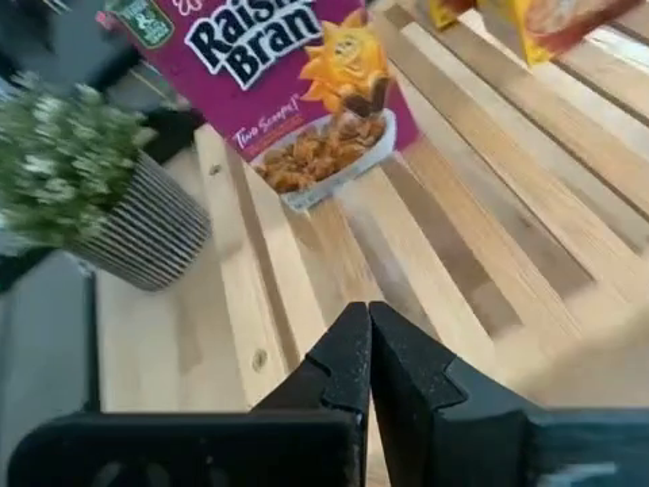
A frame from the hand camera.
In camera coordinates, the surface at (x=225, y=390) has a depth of forty centimetres.
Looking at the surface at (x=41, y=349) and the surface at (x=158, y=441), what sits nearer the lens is the surface at (x=158, y=441).
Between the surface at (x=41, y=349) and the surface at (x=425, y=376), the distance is sixty-four centimetres.
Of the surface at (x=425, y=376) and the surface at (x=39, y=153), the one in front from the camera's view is the surface at (x=425, y=376).
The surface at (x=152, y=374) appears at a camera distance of forty-five centimetres.
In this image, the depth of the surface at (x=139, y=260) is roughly forty-six centimetres.
